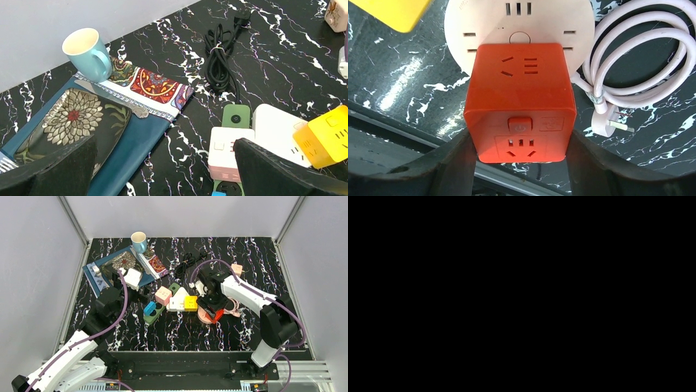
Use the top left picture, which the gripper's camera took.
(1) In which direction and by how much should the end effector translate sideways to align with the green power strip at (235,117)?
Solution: For the green power strip at (235,117): 0.115 m to the right.
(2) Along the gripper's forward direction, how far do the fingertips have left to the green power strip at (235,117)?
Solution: Roughly 0.181 m ahead of the tips.
